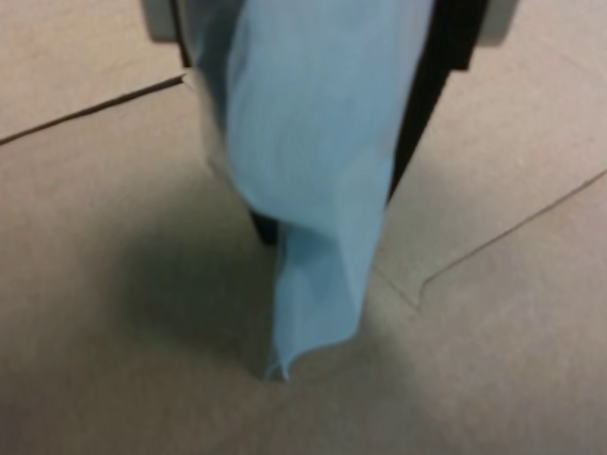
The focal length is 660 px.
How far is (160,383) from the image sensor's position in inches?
3.75

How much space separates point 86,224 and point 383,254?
52 millimetres

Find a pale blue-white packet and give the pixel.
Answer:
[310, 142]

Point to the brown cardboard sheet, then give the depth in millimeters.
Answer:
(77, 387), 94 millimeters

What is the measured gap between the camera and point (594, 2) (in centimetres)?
18.0

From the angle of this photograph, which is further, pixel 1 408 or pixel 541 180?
pixel 541 180

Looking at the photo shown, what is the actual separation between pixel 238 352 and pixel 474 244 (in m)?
0.047

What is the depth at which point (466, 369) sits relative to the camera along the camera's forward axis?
0.333 ft

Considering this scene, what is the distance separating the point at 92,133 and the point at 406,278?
0.221 feet

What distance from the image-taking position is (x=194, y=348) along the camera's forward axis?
99 mm

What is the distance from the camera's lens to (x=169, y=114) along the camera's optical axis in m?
0.136

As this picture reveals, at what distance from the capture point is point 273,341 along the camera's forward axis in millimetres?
101

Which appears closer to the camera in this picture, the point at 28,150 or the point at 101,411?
the point at 101,411

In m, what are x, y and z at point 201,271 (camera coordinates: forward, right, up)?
(0.110, -0.017, -0.007)

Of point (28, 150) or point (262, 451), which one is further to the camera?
point (28, 150)

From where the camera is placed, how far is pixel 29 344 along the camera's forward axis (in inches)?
3.84

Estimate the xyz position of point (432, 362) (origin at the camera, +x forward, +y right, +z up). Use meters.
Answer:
(0.102, 0.020, -0.021)

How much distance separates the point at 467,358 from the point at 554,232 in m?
0.034

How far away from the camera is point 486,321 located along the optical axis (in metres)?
0.107
